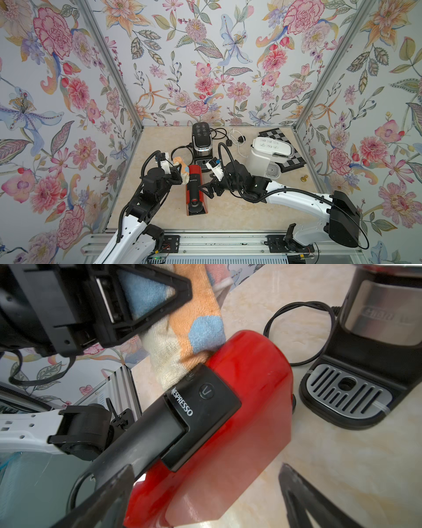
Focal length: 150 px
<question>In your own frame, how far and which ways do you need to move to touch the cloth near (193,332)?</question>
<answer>Roughly 0 inches left, 3 inches up and 3 inches forward.</answer>
